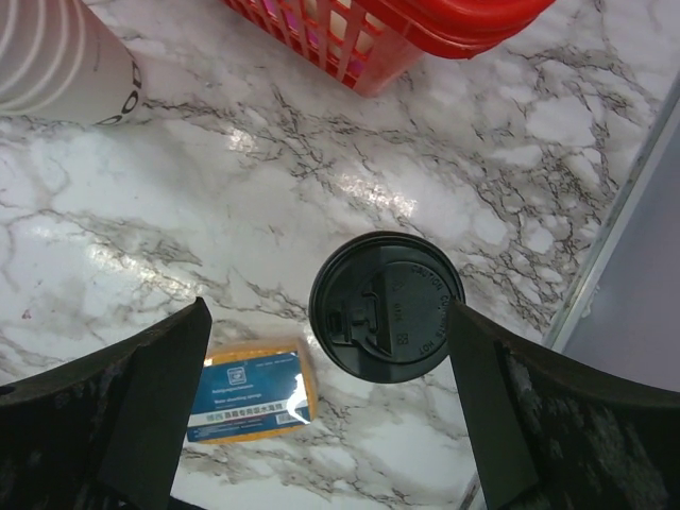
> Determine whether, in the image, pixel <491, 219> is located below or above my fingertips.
above
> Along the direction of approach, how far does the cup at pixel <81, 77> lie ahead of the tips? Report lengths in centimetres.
14.5 centimetres
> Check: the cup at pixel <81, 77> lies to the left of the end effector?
yes
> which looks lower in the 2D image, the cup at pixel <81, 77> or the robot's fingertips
the robot's fingertips
